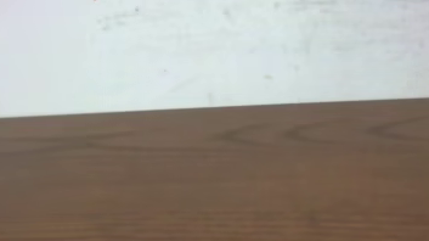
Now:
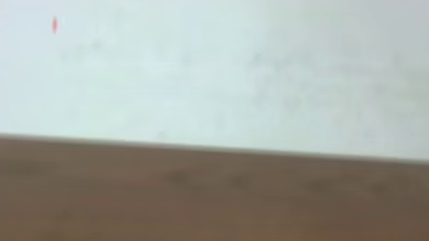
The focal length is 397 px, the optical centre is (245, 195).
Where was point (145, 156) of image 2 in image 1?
[195, 120]
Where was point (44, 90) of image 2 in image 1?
[92, 66]
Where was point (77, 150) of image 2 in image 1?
[129, 121]
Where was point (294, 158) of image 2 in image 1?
[351, 106]
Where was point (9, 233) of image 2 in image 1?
[73, 203]
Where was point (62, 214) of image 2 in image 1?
[120, 182]
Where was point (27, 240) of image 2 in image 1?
[90, 208]
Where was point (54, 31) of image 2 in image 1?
[93, 1]
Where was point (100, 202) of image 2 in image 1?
[155, 168]
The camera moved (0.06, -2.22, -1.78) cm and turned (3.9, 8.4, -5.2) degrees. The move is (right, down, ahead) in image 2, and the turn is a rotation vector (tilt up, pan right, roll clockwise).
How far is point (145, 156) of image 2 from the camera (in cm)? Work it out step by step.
Match in image 1: (195, 120)
Lens distortion: small
Without the rotation = (195, 120) rotated by (-3.9, -8.4, 5.2) degrees = (141, 139)
Parallax in y = 139 - 156 = -17 px
Pixels from centre = 139 - 195 = -56 px
Depth = (focal length * move down - pixels from centre * move ahead) / parallax = (397 * (-2.22) - (-56) * (-1.78)) / (-17) = (-881.34 - 99.68) / (-17) = -981.02 / (-17) = 57.7 cm
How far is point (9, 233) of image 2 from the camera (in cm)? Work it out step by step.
Match in image 1: (73, 203)
Lens distortion: small
Without the rotation = (73, 203) rotated by (-3.9, -8.4, 5.2) degrees = (-3, 212)
Parallax in y = 212 - 233 = -21 px
Pixels from centre = 212 - 195 = 17 px
Depth = (focal length * move down - pixels from centre * move ahead) / parallax = (397 * (-2.22) - 17 * (-1.78)) / (-21) = (-881.34 - (-30.26)) / (-21) = -851.08 / (-21) = 40.5 cm
